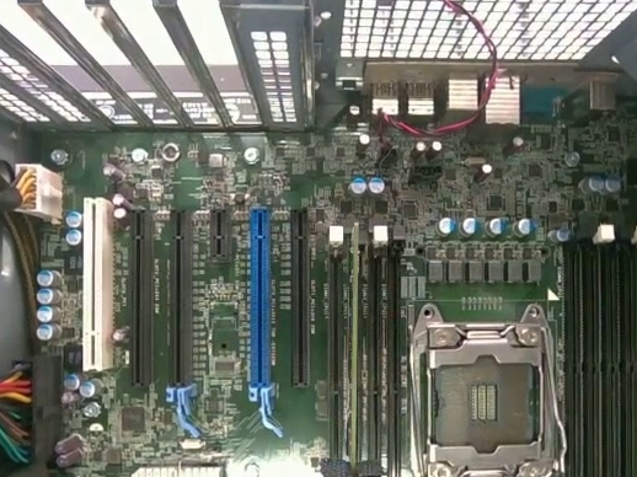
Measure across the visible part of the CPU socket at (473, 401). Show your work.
Actual size: about 7.8 cm
Edges: (409, 403), (556, 399)
Apparent size = sqrt((556 - 409)^2 + (403 - 399)^2) = 147 px
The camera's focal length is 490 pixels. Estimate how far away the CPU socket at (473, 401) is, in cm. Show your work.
Distance = focal length * actual size / apparent size = 490 * 7.8 / 147 = 26.0 cm
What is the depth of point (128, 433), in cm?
25.3
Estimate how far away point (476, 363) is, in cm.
25.4
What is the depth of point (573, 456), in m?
0.25
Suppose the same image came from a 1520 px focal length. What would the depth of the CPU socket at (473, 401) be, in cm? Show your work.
Distance = focal length * actual size / apparent size = 1520 * 7.8 / 147 = 80.7 cm
